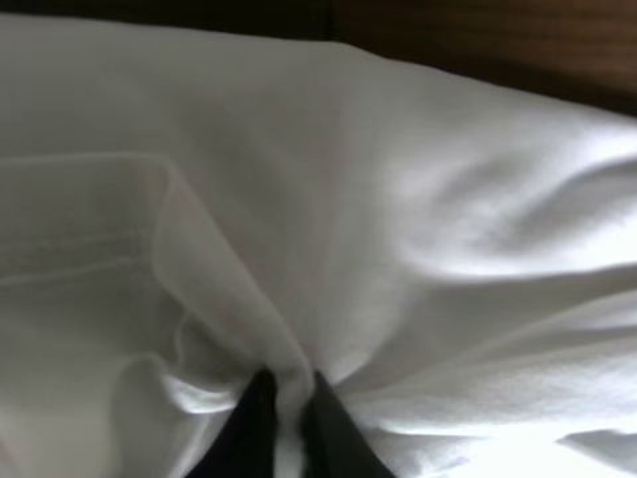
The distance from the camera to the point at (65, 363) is 9.0 centimeters.
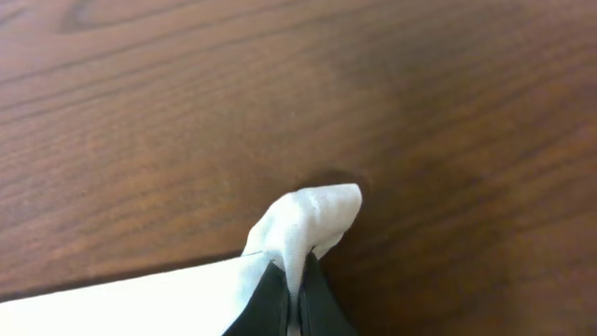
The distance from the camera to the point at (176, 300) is 10.7 centimeters.
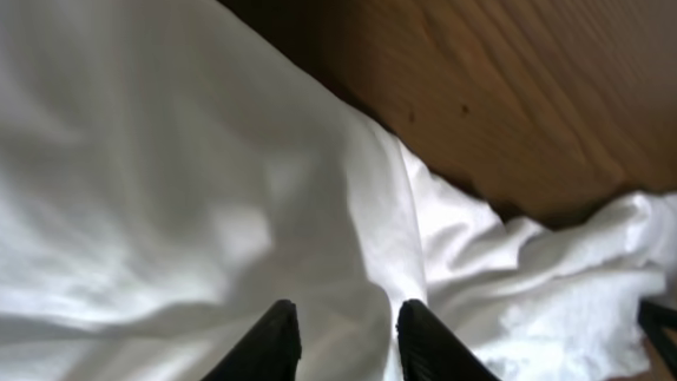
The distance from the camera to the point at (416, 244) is 17.9 centimeters.
